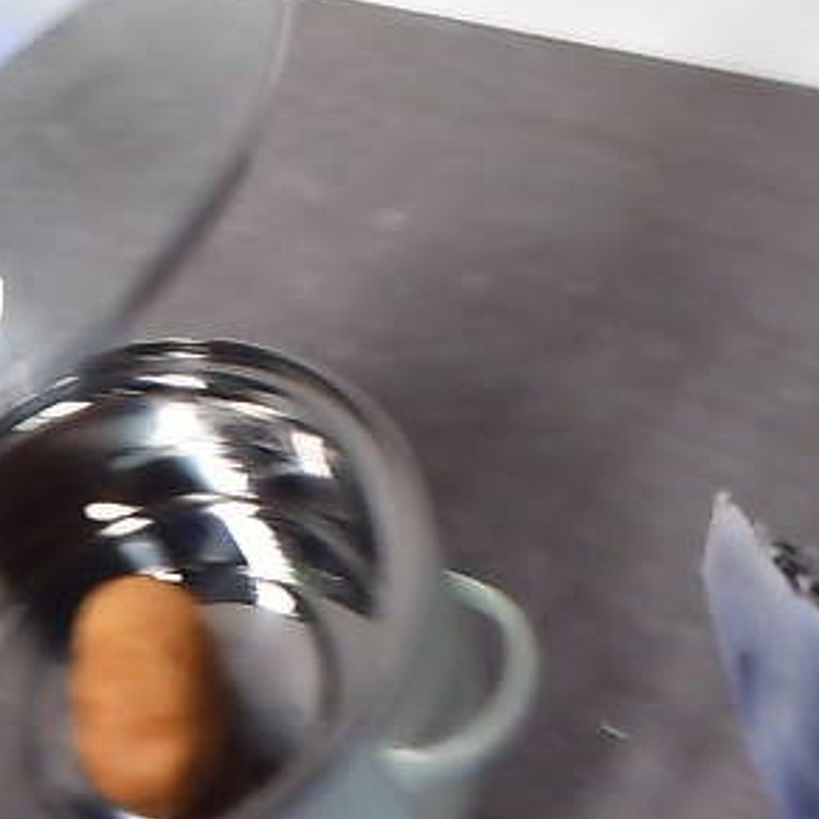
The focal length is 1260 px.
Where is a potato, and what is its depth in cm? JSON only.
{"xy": [142, 696], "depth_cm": 45.9}
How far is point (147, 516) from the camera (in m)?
0.574
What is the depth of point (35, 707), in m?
0.558
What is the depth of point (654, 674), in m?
0.533
